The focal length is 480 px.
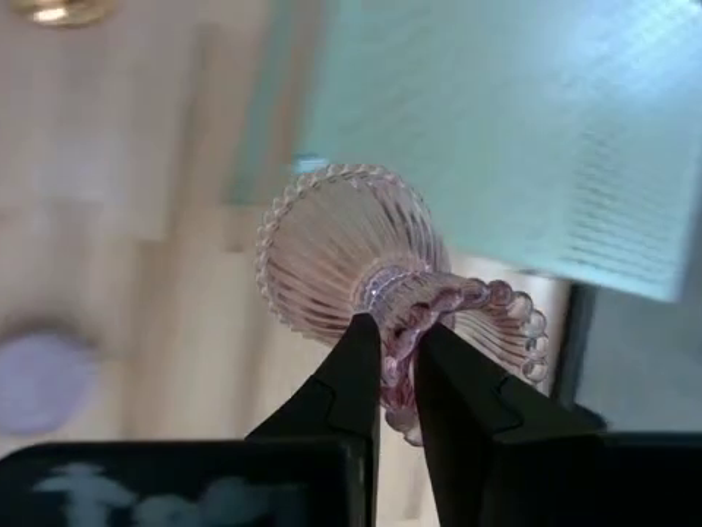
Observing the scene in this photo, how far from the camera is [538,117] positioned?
306 millimetres

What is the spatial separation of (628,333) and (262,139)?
1891 millimetres

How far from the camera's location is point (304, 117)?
365 mm

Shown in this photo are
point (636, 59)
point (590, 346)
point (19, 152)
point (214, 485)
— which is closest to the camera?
point (214, 485)

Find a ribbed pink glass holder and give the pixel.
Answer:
(361,271)

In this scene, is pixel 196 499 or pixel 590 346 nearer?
pixel 196 499

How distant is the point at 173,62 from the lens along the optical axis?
32.4cm

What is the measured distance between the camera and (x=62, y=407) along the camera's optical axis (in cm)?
31.7

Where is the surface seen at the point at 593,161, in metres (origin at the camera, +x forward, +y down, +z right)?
(0.326, -0.070, 0.167)

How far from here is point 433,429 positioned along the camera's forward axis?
0.09m

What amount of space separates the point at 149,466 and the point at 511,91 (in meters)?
0.31

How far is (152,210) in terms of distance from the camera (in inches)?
12.96

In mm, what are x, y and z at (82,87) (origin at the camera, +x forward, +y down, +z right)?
(304, -112, -170)

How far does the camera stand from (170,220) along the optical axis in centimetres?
33.4

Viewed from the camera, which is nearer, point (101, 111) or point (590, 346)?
point (101, 111)

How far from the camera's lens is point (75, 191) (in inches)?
12.14

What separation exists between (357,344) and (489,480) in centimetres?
3.5

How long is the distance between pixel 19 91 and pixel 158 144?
8.2 centimetres
